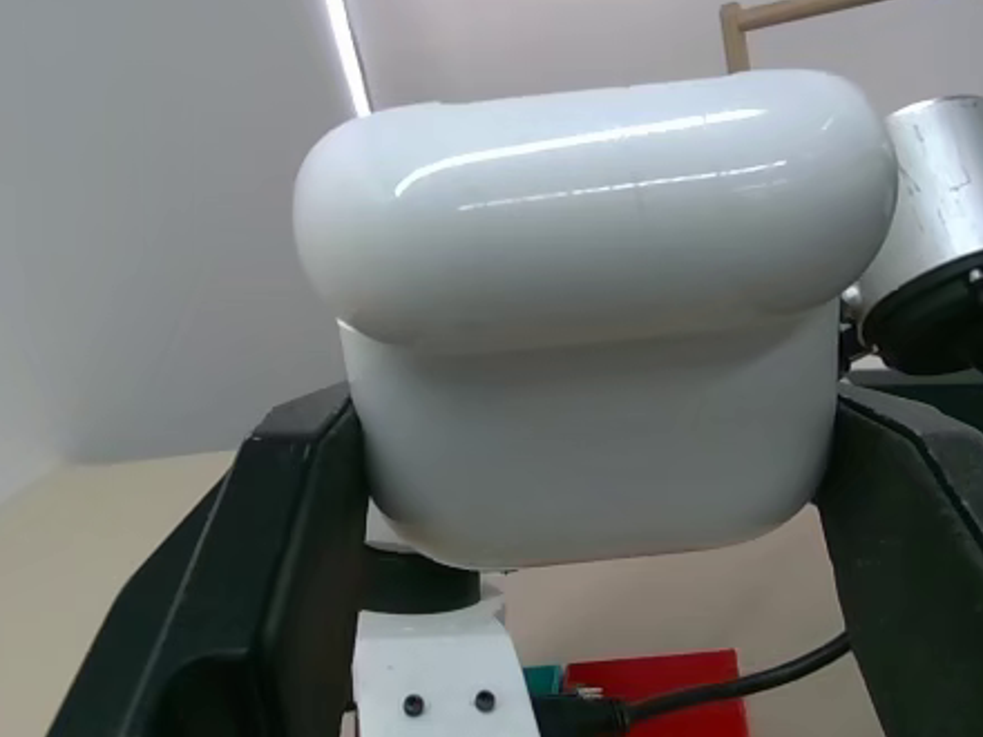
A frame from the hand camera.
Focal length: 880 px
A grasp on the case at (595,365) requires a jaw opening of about 46 millimetres.
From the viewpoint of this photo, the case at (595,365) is 84 millimetres away.
